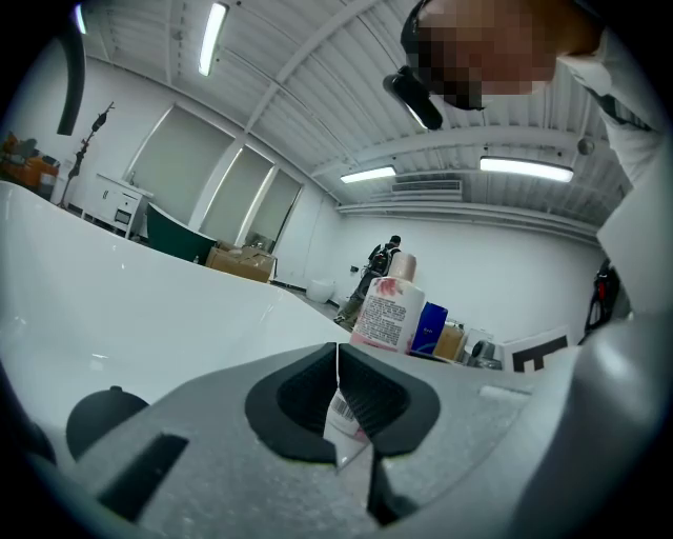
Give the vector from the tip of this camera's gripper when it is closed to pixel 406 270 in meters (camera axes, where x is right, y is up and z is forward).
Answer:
(0.072, 0.049, 0.063)

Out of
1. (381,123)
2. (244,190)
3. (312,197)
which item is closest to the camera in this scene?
(381,123)

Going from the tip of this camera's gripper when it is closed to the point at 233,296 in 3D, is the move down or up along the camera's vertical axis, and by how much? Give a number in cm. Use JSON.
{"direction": "down", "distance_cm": 8.1}

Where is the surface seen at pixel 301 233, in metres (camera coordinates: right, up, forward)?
(-0.904, 0.851, 3.960)

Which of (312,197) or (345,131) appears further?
(312,197)

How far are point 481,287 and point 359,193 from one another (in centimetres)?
340.4

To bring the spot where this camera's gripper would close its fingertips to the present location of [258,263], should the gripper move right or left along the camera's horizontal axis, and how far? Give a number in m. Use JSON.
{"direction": "left", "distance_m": 1.046}

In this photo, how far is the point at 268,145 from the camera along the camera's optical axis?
114.72 inches

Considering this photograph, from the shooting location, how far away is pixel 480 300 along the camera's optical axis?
208.2 cm

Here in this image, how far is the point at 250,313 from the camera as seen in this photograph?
2.189 ft

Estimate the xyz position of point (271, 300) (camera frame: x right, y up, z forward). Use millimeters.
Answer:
(-315, -166, 731)

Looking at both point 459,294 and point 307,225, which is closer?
point 459,294

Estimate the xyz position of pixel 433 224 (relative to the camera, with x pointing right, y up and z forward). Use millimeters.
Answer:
(2011, 863, 2941)

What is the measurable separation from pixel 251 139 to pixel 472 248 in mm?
4942

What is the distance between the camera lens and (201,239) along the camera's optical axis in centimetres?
207.0

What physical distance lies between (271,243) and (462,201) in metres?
4.181

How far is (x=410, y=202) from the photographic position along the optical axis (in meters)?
2.879

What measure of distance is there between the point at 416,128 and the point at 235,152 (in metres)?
3.368

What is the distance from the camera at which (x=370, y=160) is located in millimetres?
2627

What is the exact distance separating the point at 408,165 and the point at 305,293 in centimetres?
367.1

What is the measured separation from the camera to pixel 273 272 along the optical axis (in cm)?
215.6

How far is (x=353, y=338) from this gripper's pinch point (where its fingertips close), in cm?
6.5

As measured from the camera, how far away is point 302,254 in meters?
4.080

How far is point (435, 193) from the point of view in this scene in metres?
2.421

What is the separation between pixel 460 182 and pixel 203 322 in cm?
327.5

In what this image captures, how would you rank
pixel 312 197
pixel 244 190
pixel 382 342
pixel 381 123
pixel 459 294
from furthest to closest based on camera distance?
1. pixel 312 197
2. pixel 244 190
3. pixel 459 294
4. pixel 381 123
5. pixel 382 342

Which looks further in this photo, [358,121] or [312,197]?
[312,197]
